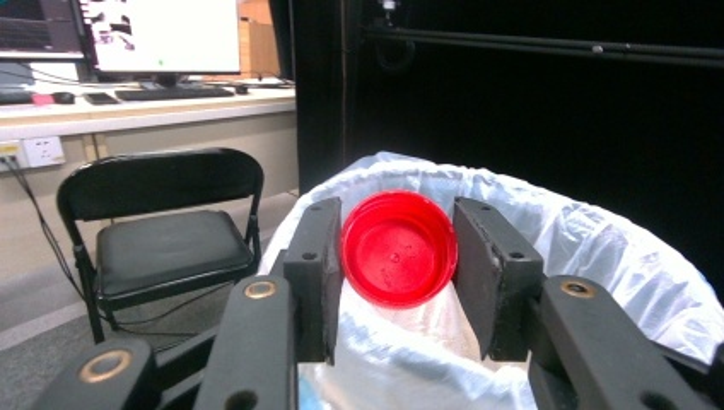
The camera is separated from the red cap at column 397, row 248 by 102 mm.
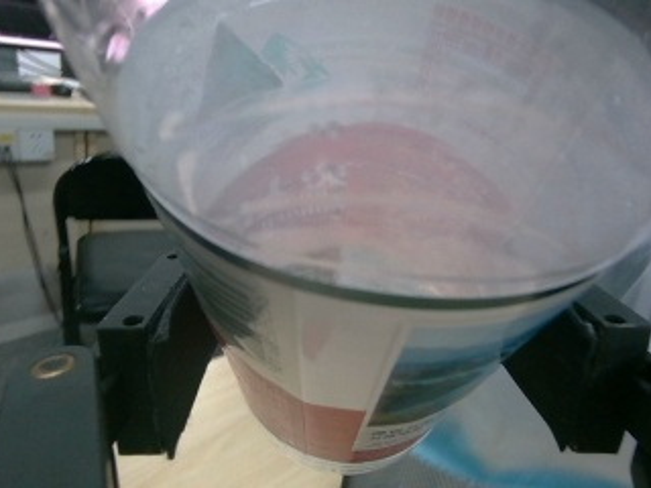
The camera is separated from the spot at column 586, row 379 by 73 mm.
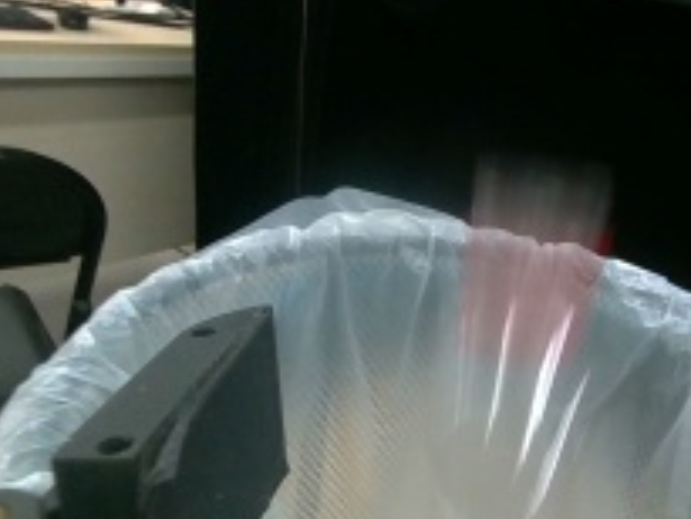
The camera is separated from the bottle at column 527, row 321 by 287 mm.
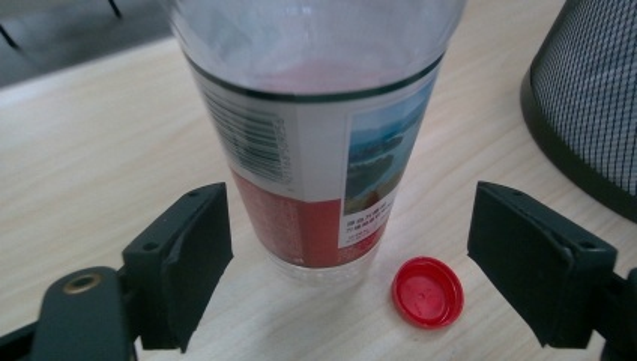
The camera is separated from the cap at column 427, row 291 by 163 mm.
